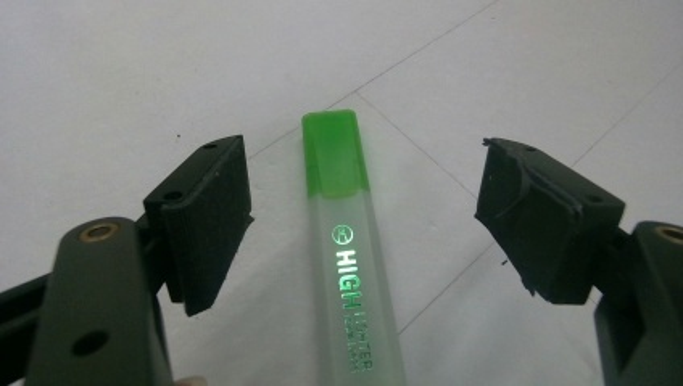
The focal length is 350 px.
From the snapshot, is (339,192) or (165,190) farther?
(339,192)

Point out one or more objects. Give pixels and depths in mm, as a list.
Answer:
- green highlighter [347, 242]: 123 mm

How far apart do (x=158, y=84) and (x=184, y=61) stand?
0.019m

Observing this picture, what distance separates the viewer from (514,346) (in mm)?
118

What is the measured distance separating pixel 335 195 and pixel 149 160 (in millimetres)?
89

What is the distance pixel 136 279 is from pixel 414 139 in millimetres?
128

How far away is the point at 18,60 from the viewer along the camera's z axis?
187 millimetres

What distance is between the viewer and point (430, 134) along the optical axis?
0.531 ft

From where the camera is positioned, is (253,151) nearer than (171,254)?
No

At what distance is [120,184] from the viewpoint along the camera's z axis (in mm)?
150

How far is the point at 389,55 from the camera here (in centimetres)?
18.7

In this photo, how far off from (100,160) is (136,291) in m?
0.125

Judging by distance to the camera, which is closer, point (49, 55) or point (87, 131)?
point (87, 131)

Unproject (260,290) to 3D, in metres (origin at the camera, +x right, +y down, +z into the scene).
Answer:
(-0.029, 0.036, 0.129)

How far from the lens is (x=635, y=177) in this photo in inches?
5.92

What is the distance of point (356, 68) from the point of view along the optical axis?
0.599 feet

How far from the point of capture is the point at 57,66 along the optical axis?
0.185 meters

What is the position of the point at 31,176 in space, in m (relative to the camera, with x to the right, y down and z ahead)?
(-0.136, -0.007, 0.153)
